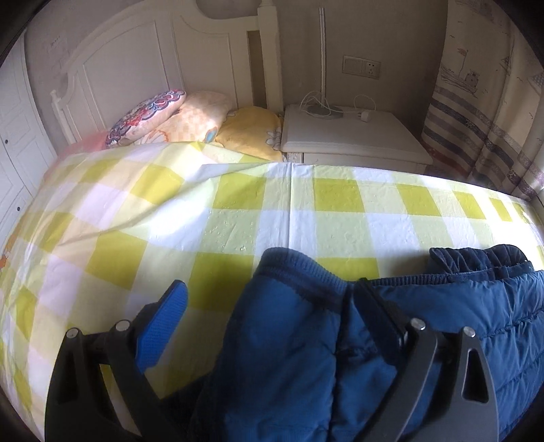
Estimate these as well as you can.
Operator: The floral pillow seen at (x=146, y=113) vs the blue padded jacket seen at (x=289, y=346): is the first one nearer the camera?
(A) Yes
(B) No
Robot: (B) No
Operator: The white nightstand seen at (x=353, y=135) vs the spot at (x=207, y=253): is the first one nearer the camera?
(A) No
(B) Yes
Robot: (A) No
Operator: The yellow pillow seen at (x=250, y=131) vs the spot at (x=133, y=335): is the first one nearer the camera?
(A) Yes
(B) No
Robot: (B) No
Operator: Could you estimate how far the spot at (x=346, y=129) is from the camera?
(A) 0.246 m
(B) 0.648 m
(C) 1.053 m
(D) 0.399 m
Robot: (B) 0.648 m
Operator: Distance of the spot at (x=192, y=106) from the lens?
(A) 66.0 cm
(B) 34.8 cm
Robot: (A) 66.0 cm
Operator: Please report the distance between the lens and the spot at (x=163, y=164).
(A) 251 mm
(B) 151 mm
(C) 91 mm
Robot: (A) 251 mm
